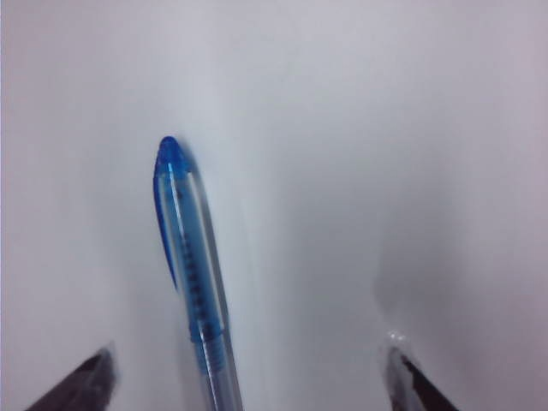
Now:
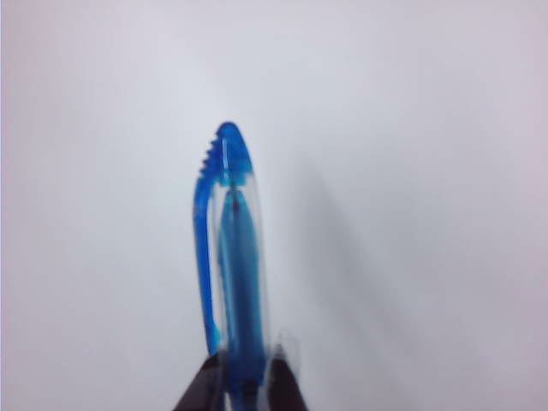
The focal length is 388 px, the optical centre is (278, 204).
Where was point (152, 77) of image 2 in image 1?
out of view
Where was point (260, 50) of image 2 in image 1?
out of view
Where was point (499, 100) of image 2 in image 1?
out of view
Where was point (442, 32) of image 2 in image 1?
out of view
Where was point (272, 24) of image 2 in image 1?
out of view
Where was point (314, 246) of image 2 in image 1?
[393, 221]
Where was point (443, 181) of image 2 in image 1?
out of view
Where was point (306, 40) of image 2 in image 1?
out of view
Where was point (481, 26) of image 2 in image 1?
out of view
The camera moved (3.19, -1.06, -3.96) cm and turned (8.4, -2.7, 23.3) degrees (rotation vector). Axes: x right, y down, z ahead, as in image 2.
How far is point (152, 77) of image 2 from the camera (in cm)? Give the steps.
In image 1: out of view, so can't triangulate
Depth by eye ≈ 16.7 cm
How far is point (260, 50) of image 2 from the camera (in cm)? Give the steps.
In image 1: out of view, so can't triangulate
Depth by eye ≈ 15.5 cm
